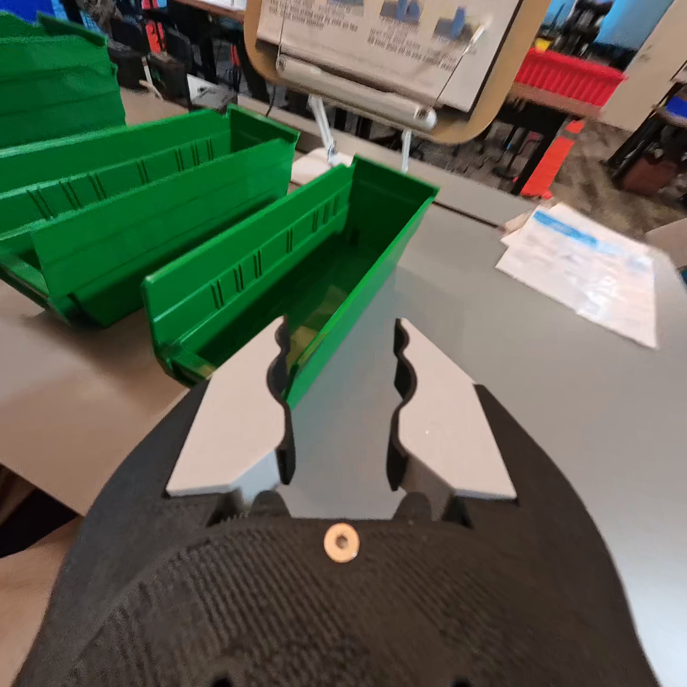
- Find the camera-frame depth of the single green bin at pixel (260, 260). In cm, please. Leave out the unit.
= 23.7
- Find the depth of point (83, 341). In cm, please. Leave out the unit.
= 24.3
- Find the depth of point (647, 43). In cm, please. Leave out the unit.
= 455.8
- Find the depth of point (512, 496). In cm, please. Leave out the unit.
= 6.1
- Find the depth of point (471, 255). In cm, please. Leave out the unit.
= 43.4
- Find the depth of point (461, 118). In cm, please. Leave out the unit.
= 33.6
